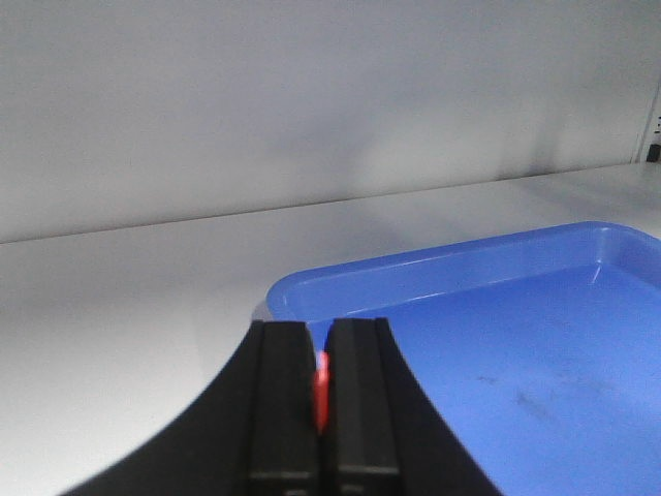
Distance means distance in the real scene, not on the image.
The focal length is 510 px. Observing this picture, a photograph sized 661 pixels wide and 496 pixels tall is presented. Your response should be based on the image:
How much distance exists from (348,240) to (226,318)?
157 mm

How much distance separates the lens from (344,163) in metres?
0.56

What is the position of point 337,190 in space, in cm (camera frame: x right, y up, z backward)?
(2.0, 3.8, -56.8)

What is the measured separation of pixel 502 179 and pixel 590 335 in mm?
325

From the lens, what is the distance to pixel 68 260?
43.3 cm

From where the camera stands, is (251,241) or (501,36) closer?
(251,241)

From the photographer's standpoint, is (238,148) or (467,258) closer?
(467,258)

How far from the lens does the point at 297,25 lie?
477 millimetres

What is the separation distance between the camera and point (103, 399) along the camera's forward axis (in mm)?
292

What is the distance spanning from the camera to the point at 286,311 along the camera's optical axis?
32.0cm

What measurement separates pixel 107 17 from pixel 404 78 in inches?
11.37

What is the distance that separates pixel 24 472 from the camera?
0.25 m

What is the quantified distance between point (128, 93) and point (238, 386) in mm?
420

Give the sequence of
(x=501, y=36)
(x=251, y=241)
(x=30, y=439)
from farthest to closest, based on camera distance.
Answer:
1. (x=501, y=36)
2. (x=251, y=241)
3. (x=30, y=439)

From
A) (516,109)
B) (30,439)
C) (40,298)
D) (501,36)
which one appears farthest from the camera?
(516,109)

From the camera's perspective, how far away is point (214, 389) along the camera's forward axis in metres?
0.09

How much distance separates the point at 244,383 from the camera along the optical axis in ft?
0.29

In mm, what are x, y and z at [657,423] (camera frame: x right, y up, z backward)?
(185, -109, -279)

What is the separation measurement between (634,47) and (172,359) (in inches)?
25.26

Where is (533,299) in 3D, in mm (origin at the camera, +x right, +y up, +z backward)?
(162, -56, -386)

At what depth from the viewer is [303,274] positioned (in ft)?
1.17

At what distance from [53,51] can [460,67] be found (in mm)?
396

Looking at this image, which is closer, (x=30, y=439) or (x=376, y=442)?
(x=376, y=442)
